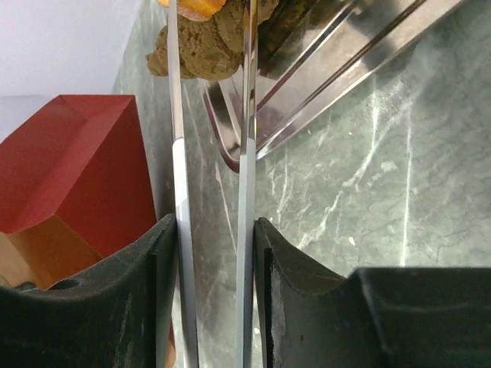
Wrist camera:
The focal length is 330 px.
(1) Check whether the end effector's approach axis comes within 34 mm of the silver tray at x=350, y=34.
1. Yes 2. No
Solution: 2
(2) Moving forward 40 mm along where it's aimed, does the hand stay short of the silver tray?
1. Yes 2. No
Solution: 1
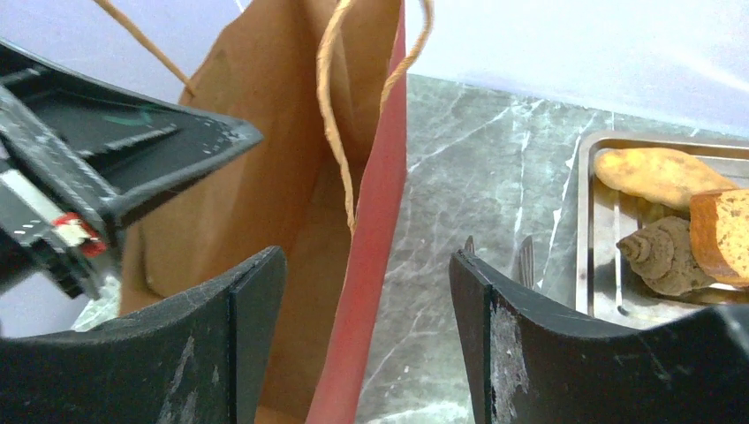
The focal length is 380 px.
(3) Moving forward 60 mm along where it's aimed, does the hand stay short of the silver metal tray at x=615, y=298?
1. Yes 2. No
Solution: 1
